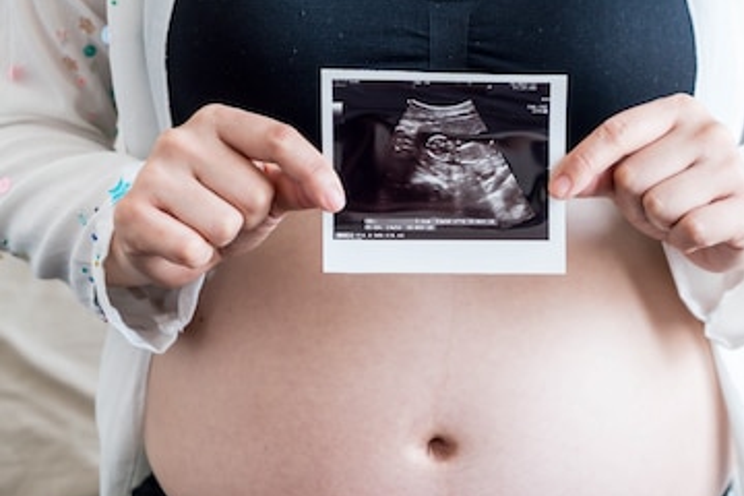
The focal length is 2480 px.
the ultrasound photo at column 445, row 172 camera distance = 47 in
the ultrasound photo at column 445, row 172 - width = 4 in
